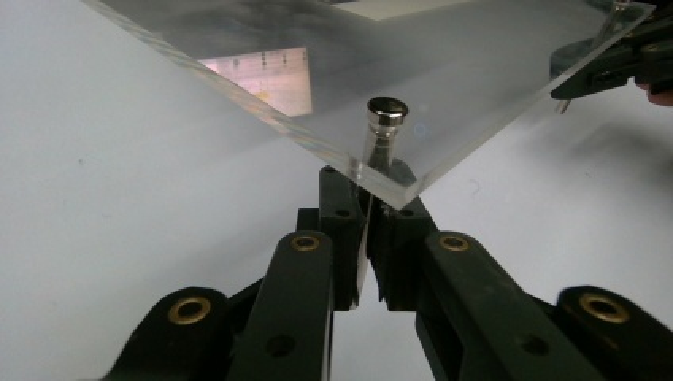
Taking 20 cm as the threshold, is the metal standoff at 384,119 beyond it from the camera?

no

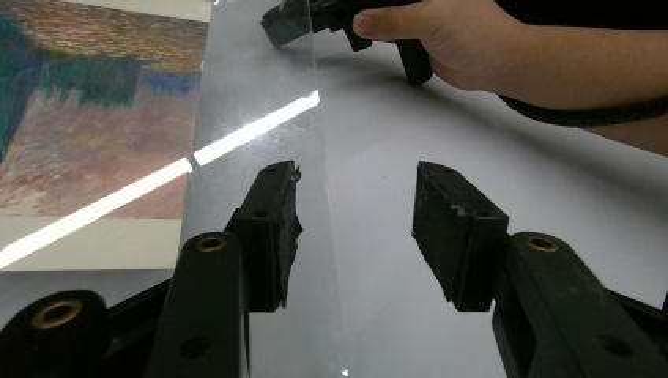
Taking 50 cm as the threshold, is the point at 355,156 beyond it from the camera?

no

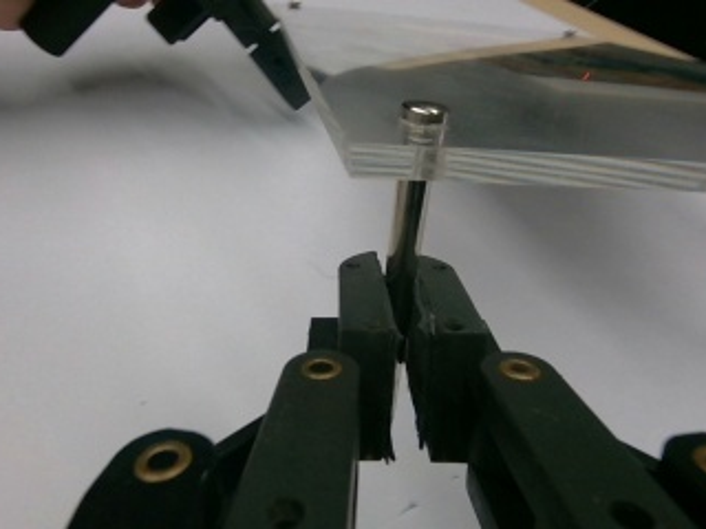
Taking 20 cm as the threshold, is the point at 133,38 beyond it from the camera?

yes

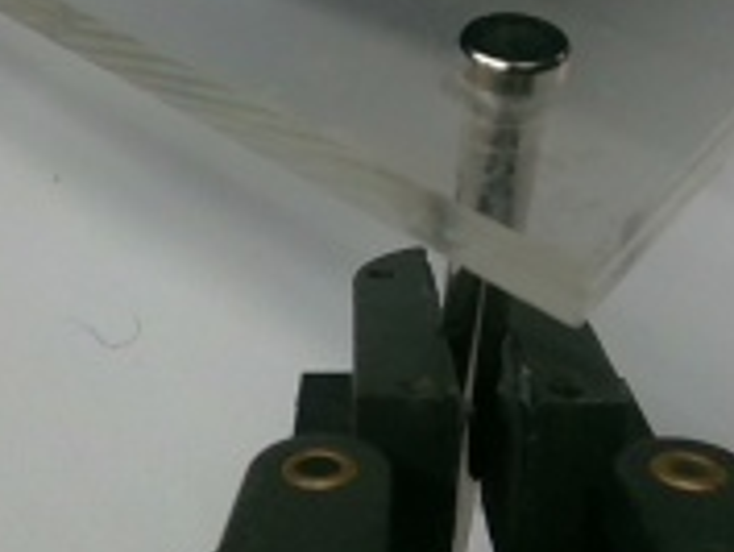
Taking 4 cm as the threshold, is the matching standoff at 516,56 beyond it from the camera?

yes

